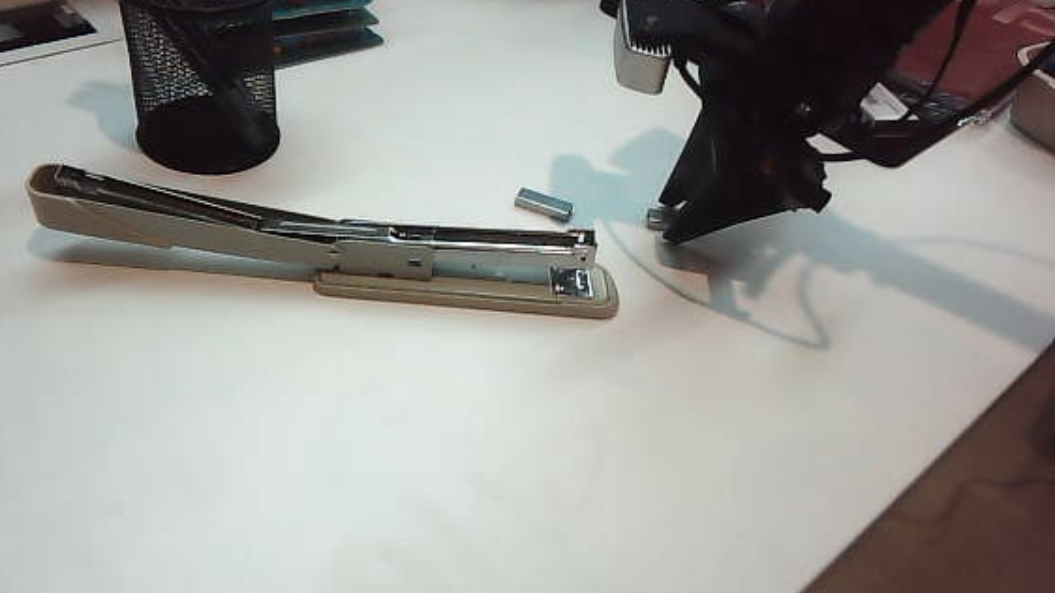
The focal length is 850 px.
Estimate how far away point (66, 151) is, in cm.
49.2
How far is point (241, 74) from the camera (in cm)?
47.7
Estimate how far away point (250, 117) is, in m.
0.50
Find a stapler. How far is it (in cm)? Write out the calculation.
Position in the image: (419, 246)
Edge pixels: (34, 210), (614, 282)
Span in pixels = sqrt((614 - 34)^2 + (282 - 210)^2) = 584 px
Real span ≈ 29.3 cm
Distance = focal length * real span / span in pixels = 850 * 29.3 / 584 = 42.6 cm
